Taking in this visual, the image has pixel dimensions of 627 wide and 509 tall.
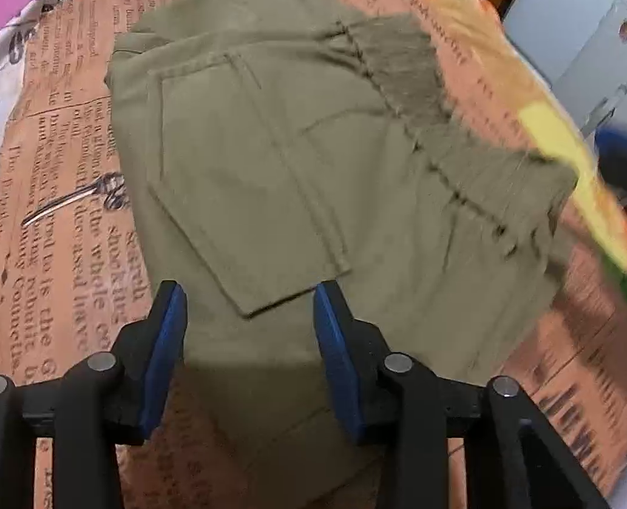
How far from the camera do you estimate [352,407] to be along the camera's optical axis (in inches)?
2.89

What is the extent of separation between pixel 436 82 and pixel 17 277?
23.9cm

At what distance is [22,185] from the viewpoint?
6.07 inches

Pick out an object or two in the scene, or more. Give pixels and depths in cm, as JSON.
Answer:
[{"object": "elastic waistband", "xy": [424, 99], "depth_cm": 18.3}, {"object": "olive pants", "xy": [297, 148], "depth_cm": 14.8}]

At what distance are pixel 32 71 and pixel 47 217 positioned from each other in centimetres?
16.3

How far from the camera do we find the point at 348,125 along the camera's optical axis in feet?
0.522

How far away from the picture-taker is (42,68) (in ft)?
0.676

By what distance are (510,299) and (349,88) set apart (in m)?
0.124

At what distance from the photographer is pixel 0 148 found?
0.166 metres

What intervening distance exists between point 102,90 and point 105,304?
0.152m

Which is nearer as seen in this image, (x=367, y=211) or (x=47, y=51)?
(x=367, y=211)

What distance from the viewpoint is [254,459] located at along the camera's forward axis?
111 mm

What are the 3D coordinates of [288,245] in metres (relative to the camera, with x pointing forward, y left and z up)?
(0.133, 0.009, 0.003)

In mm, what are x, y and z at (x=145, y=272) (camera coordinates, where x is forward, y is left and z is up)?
(138, 67, -9)

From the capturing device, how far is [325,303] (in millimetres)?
104

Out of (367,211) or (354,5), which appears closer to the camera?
(367,211)

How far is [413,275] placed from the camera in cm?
14.1

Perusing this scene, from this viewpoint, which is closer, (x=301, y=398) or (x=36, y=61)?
(x=301, y=398)
